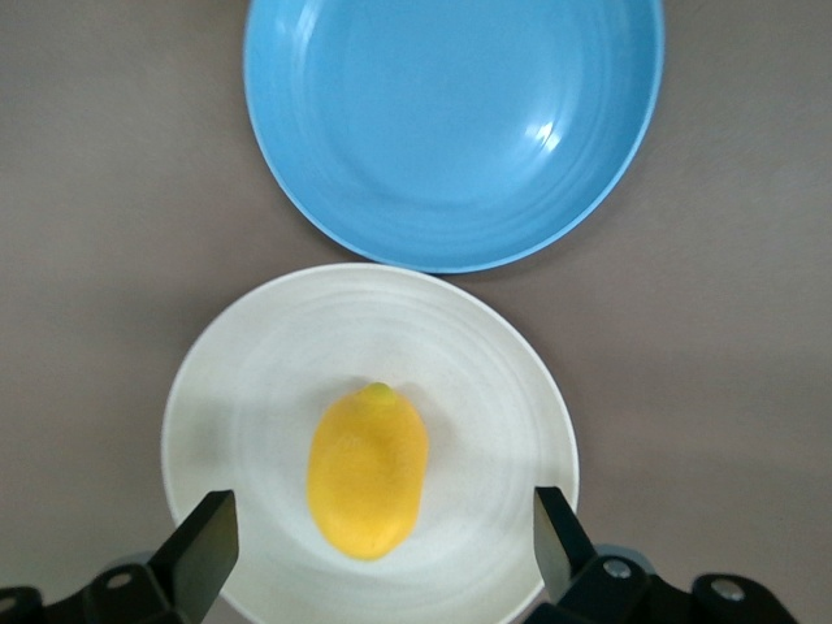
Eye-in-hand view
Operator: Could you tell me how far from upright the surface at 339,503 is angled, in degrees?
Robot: 74
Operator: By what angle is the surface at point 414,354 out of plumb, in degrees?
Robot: 80
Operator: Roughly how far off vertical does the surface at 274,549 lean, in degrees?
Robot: 65
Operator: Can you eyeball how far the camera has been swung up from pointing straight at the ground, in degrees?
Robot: 11
